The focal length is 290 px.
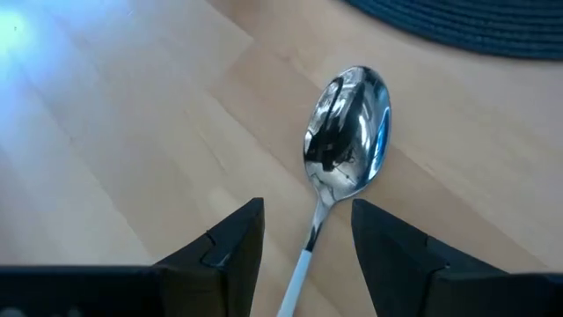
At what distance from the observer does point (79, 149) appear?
0.201 meters

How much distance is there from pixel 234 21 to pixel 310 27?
54 millimetres

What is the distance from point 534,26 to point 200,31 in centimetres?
19.7

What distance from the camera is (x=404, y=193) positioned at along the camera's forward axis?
0.143m

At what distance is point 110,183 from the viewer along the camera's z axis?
187mm

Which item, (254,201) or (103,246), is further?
(103,246)

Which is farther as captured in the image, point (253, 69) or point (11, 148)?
point (11, 148)

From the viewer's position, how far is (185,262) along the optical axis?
0.059 meters

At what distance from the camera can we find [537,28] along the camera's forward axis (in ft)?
0.472

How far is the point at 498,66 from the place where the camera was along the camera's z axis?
0.478ft

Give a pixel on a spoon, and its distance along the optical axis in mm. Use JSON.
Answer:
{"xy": [346, 130], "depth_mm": 133}

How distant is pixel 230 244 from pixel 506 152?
14.0 cm

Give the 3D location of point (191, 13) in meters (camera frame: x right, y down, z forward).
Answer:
(-0.068, -0.108, 0.206)

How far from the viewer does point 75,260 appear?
0.179 meters

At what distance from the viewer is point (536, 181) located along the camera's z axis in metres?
0.130

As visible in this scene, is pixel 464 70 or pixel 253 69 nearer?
pixel 464 70

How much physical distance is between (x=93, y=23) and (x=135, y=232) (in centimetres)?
17.8

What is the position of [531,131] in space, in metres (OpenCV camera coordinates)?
(0.119, -0.014, 0.135)
